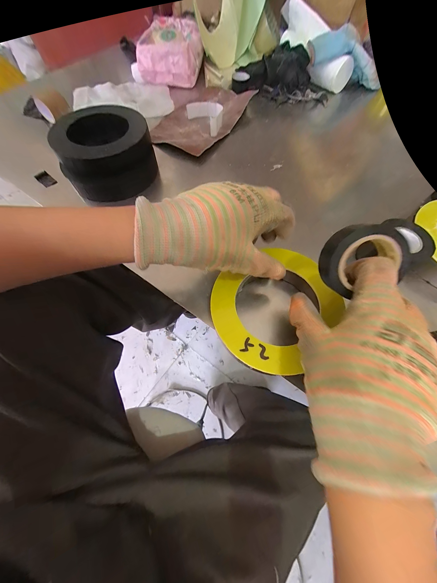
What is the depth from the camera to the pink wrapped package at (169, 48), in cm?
47.1
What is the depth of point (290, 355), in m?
0.22
